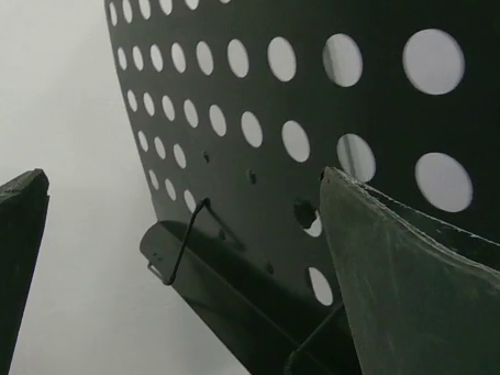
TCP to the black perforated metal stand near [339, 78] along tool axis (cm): 6.0
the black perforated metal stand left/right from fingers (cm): right by 6.5
